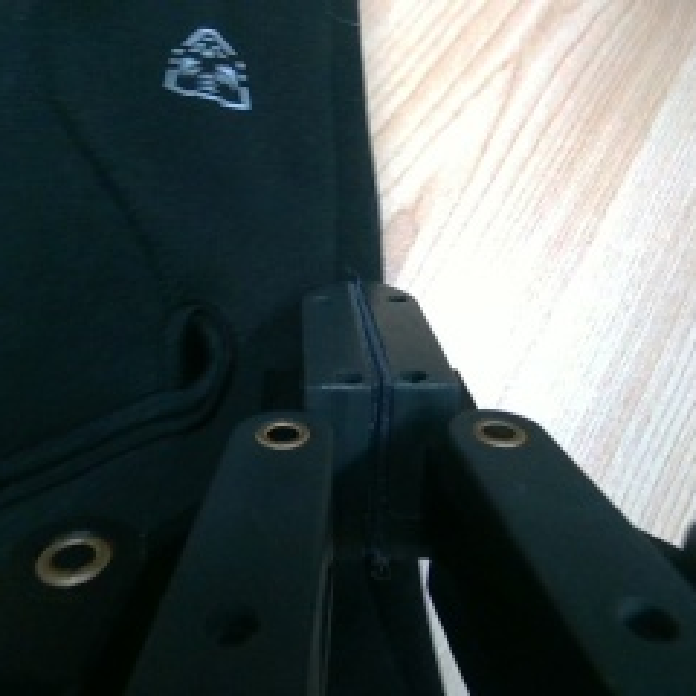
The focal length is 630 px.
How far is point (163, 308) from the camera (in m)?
0.105
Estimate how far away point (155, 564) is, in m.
0.062
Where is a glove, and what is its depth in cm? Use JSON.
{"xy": [15, 262], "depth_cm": 10.1}
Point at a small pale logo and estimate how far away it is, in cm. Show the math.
Location: (207, 71)
Endpoints: (169, 54), (247, 76)
Apparent span = √((247 − 169)² + (76 − 54)²) = 81 px
Physical span ≈ 1.5 cm
Distance = focal length × physical span / apparent span = 630 × 1.5 / 81 = 11.7 cm
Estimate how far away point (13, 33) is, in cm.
11.1
